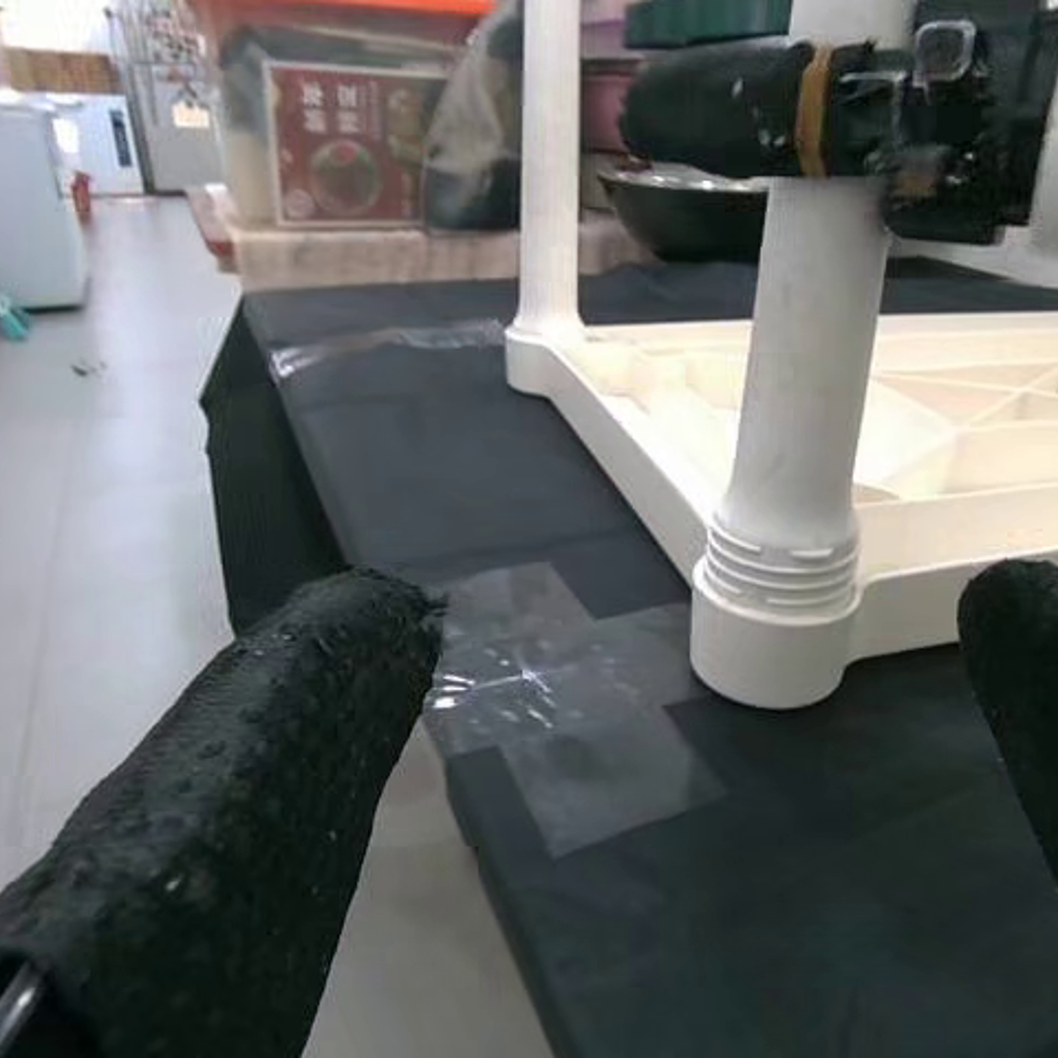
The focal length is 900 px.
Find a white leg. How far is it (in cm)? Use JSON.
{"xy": [774, 578], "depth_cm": 28.3}
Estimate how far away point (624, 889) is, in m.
0.231
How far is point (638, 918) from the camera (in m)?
0.223
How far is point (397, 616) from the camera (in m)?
0.091
